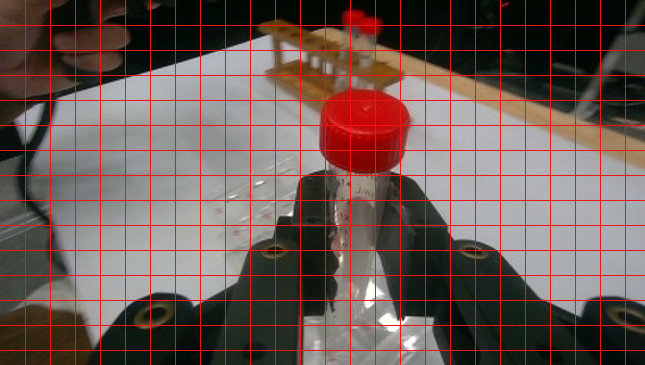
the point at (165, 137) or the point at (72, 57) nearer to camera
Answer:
the point at (72, 57)
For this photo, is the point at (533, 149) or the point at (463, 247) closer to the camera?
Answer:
It's the point at (463, 247).
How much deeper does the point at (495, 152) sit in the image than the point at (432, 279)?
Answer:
304 millimeters behind.
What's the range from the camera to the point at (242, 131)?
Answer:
About 423 millimeters.
